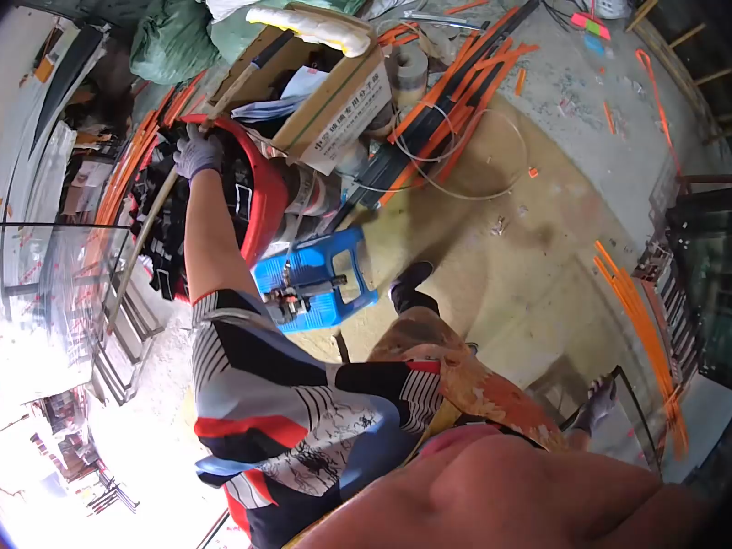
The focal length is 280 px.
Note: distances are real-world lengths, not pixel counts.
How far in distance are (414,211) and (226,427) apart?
1212 mm

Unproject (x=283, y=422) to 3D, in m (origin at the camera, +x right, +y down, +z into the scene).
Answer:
(-0.046, 0.085, 0.140)

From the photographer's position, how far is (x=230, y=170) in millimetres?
553

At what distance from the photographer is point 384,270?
1.326 meters

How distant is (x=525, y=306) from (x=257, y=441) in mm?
1362

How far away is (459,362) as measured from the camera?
27.3cm

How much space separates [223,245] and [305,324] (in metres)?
0.666

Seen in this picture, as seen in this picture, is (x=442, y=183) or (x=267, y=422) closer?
(x=267, y=422)

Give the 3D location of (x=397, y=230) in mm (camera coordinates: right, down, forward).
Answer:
(144, -204, 1282)

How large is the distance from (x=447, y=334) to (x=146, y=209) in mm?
809

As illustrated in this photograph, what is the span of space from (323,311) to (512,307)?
90.6cm

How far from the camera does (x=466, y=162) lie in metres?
1.141

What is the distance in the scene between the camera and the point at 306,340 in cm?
143.6

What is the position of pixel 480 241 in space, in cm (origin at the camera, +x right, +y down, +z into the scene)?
(53.0, -14.8, 121.9)

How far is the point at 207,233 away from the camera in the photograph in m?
0.287

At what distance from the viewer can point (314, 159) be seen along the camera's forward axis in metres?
0.725

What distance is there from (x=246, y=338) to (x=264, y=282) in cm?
74.4

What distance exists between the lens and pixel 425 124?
3.658ft

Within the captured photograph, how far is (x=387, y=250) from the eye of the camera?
1.303 metres
